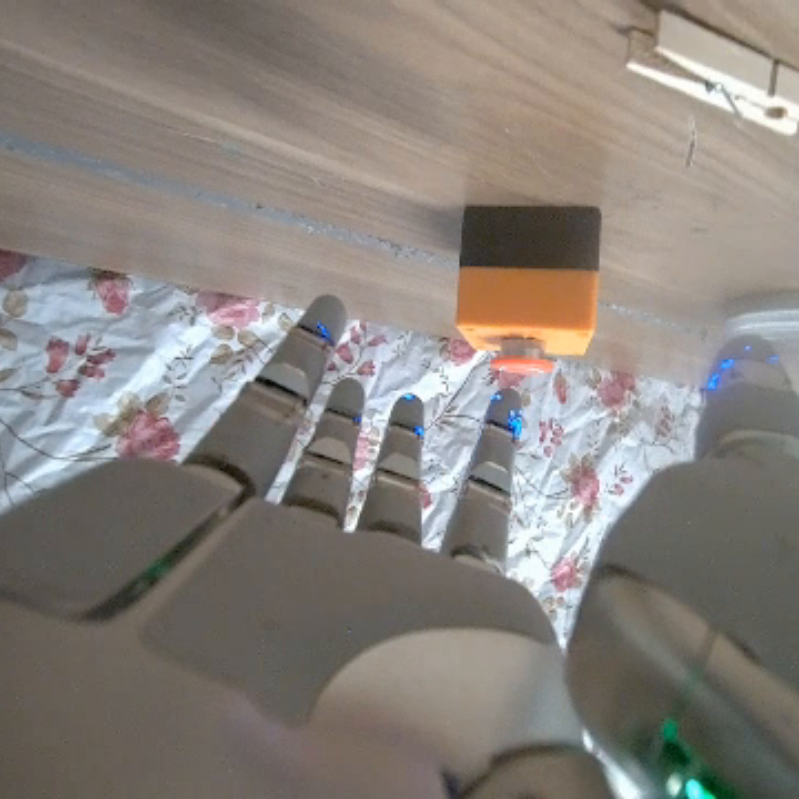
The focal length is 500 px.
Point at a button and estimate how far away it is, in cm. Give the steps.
Location: (527, 276)
Opposite edges: (459, 284), (598, 290)
Apparent size = sqrt((598 - 459)**2 + (290 - 284)**2) = 139 px
True size ~ 7.5 cm
Depth = focal length * true size / apparent size = 500 * 7.5 / 139 = 27.0 cm
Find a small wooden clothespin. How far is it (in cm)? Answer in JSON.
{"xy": [726, 74], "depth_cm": 15.8}
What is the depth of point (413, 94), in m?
0.187
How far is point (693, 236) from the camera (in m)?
0.288
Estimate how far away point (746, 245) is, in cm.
29.4
